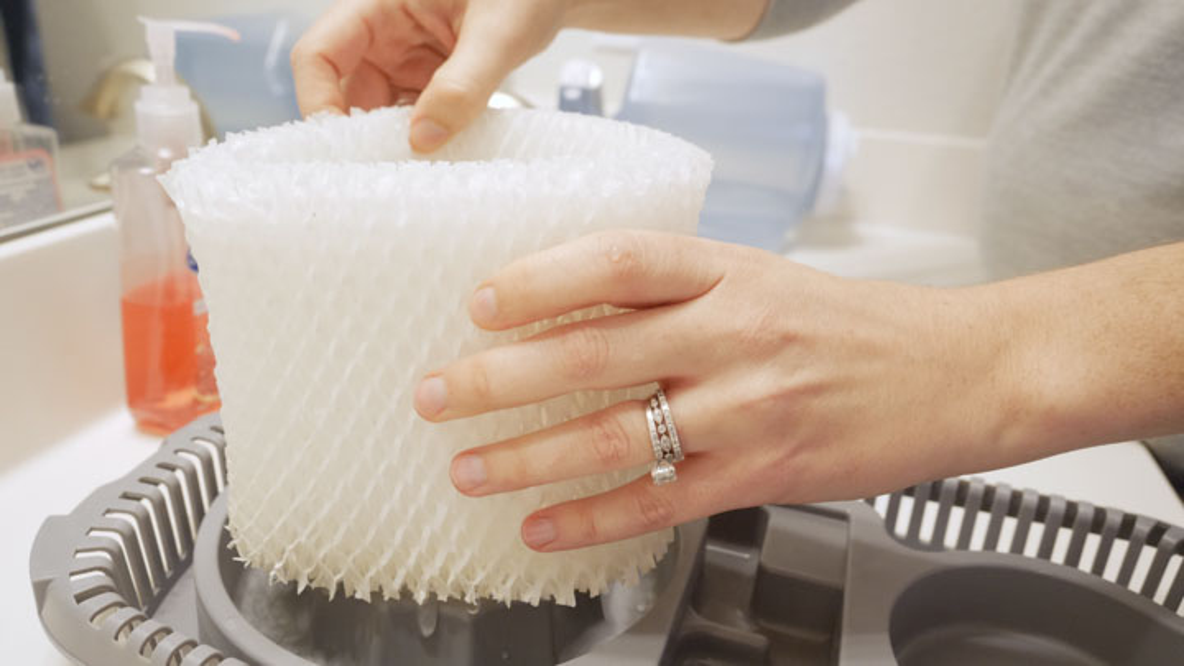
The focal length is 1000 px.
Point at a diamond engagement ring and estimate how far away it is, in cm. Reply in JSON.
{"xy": [663, 439], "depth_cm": 28.7}
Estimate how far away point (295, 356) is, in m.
0.276
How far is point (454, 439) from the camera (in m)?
0.281
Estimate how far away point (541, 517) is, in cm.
28.4
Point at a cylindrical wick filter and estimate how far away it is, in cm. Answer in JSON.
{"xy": [393, 316], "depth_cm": 26.9}
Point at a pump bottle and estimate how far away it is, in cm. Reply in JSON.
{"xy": [161, 252], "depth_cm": 48.7}
